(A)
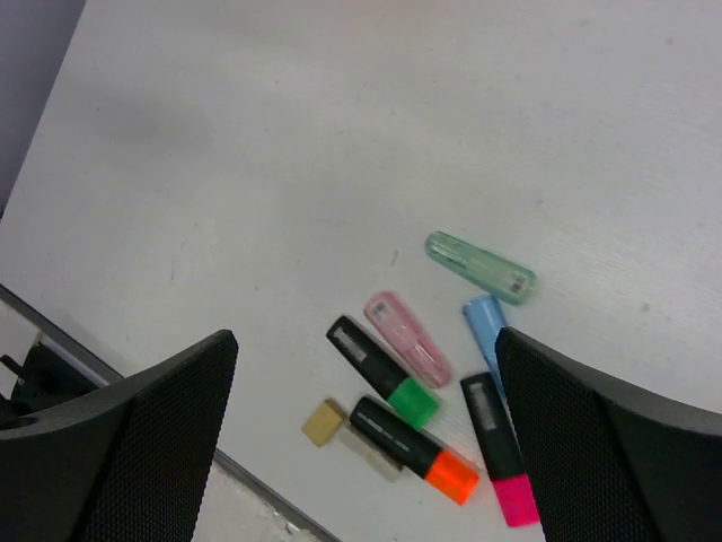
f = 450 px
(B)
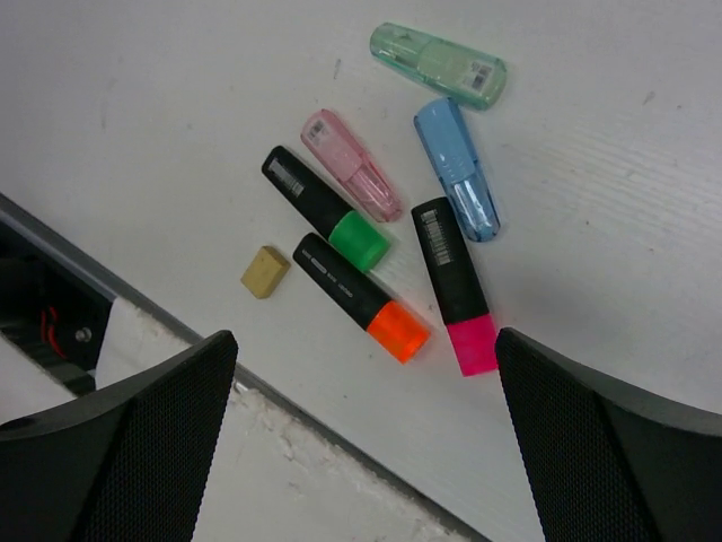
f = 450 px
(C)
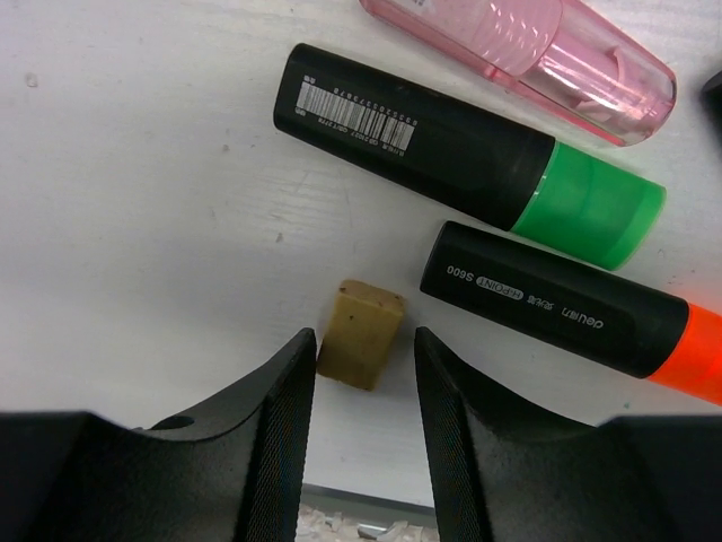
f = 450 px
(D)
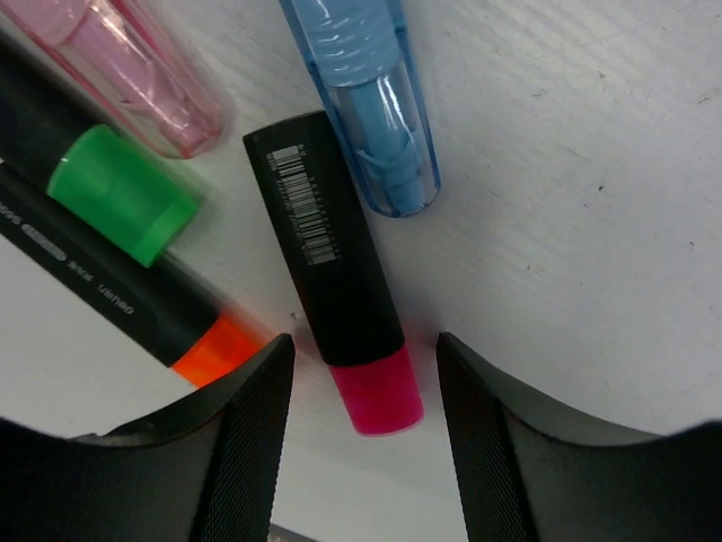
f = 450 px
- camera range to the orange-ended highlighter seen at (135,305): 13 cm
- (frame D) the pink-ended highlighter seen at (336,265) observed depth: 12 cm
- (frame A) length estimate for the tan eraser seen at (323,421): 4 cm
